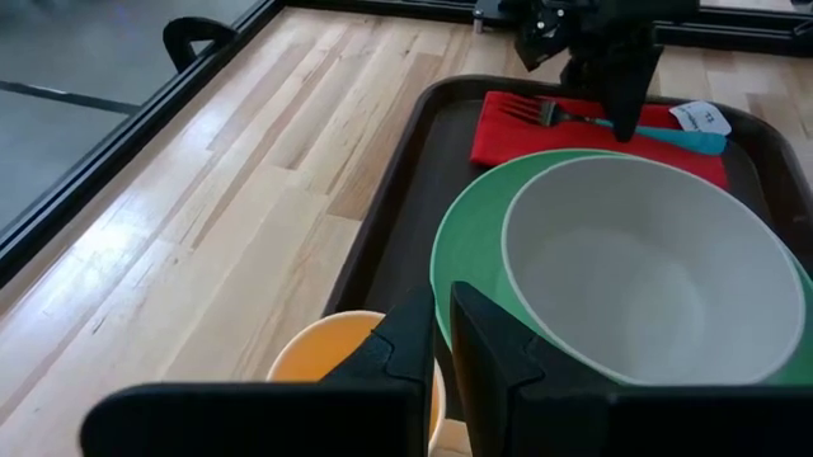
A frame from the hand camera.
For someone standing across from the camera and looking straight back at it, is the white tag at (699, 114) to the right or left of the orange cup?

Left.

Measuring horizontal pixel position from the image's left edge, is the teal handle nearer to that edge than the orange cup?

No.

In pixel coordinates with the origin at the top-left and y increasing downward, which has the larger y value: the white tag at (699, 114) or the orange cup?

The orange cup.

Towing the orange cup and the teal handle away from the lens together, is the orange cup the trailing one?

Yes.

